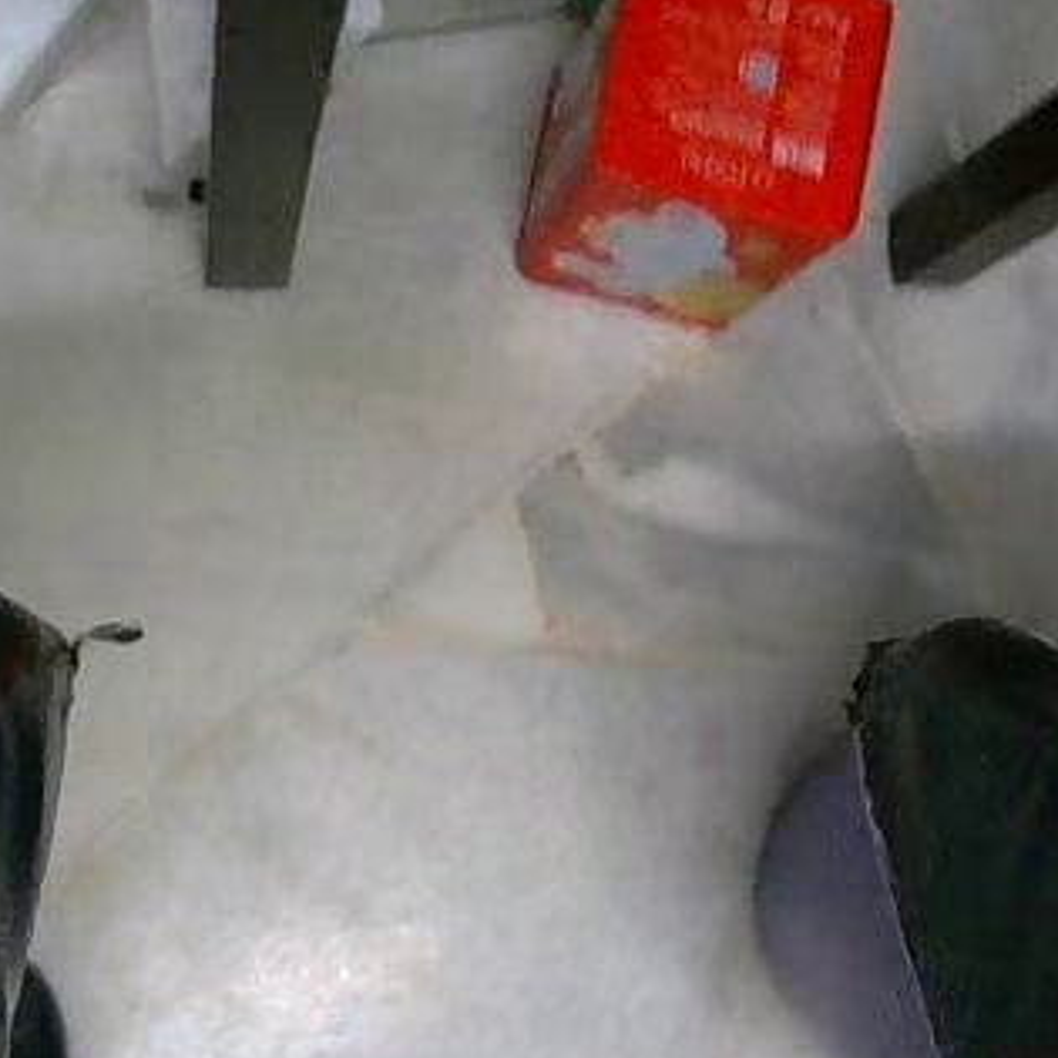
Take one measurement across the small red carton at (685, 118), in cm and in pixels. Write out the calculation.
True size ≈ 14.0 cm
Opposite edges: (552, 84), (864, 166)
Size in the image = √((864 − 552)² + (166 − 84)²) = 323 px
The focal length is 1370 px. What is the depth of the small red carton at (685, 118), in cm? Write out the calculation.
Depth = focal length × true size / size in the image = 1370 × 14.0 / 323 = 59.4 cm
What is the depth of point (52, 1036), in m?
0.597
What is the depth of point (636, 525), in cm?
65.8
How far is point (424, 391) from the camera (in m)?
0.643
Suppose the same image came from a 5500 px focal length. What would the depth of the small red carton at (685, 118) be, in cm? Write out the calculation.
Depth = focal length × true size / size in the image = 5500 × 14.0 / 323 = 238.4 cm
